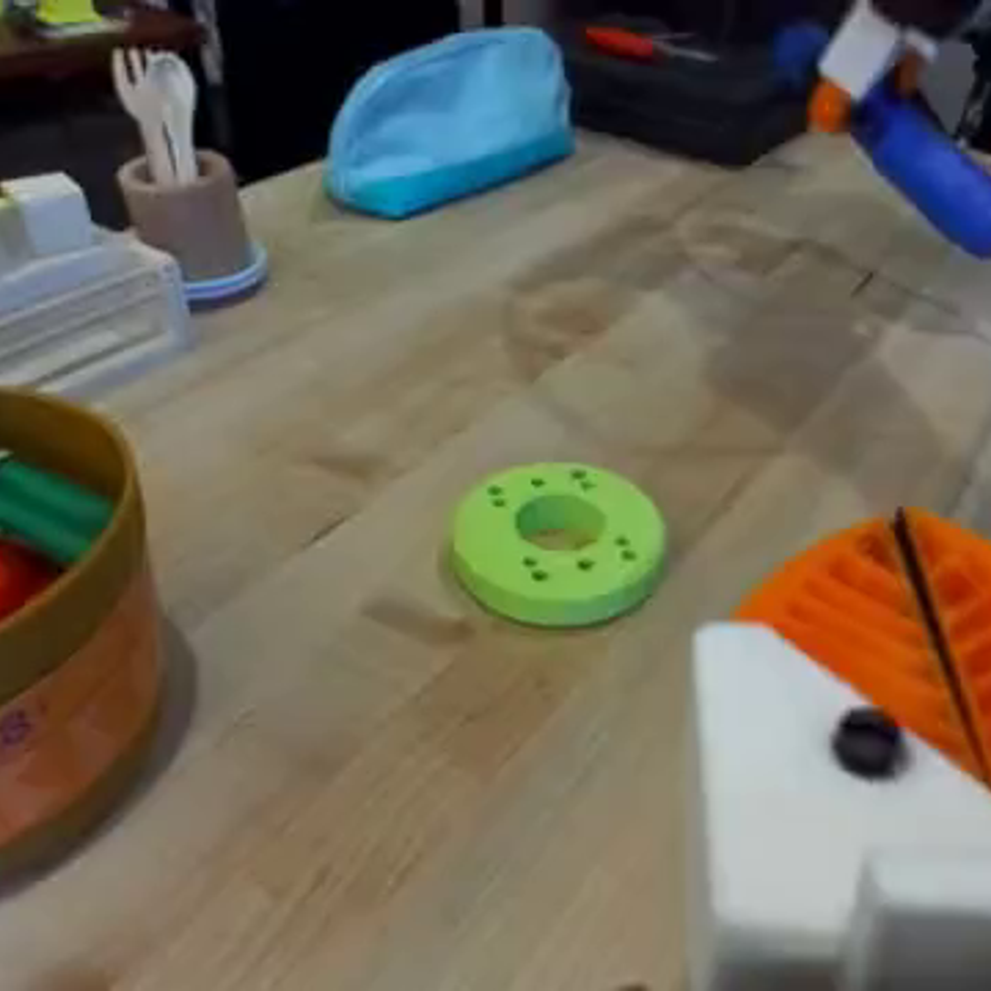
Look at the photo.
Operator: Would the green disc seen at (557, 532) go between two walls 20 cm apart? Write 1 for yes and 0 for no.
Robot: 1
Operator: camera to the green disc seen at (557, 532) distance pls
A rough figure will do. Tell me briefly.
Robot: Close to 43 cm.
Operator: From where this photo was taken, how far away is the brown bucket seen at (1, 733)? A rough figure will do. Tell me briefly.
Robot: About 26 cm.
